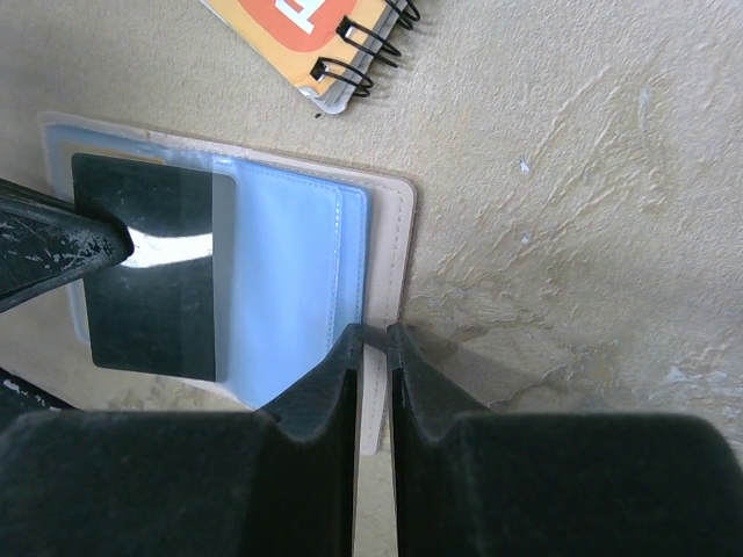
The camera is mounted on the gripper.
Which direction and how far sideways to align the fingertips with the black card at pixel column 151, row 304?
About 90 mm left, I think.

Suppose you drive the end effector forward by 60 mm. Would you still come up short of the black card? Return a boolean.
false

